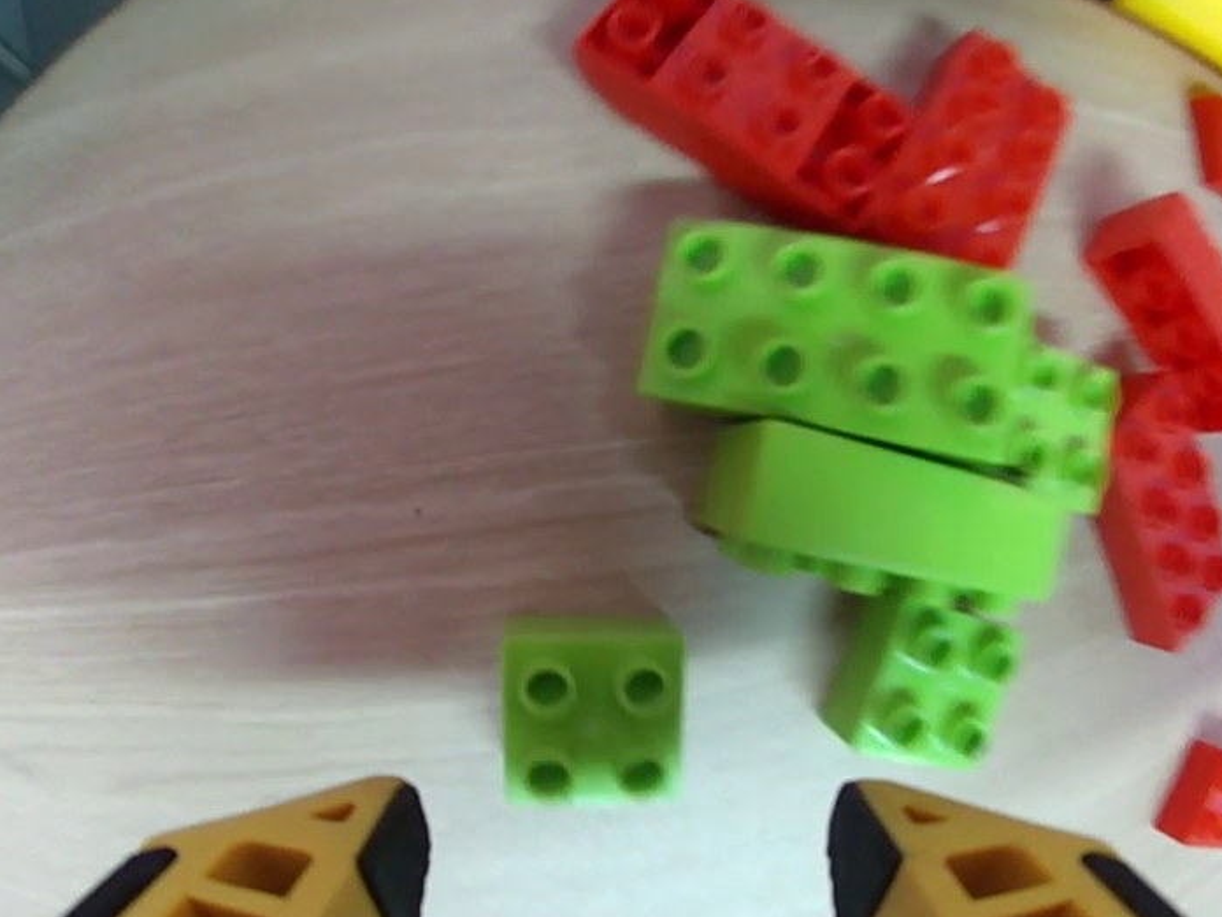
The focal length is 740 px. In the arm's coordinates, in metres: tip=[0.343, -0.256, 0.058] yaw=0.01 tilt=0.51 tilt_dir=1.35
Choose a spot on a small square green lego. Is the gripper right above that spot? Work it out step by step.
Small square green lego: pixel (596, 731)
Where the gripper would land: (611, 739)
Offset right in the picture: about -0.003 m
Offset up in the picture: about 0.002 m
Picture right, in the arm's axes = (cos(yaw), sin(yaw)) = (cos(0.01), sin(0.01)) = (1.000, 0.010)
Picture up, in the arm's axes = (-sin(yaw), cos(yaw)) = (-0.010, 1.000)
Move = offset right * picture right + offset up * picture up = -0.003 * (1.000, 0.010) + 0.002 * (-0.010, 1.000) = (-0.003, 0.002) m
Goal = tip + move = (0.343, -0.256) + (-0.003, 0.002) = (0.340, -0.254) m
Length of the move = sqrt((-0.003)^2 + 0.002^2) = 0.004 m
Lined up (within 0.02 m)? 0.004 < 0.02, so yes
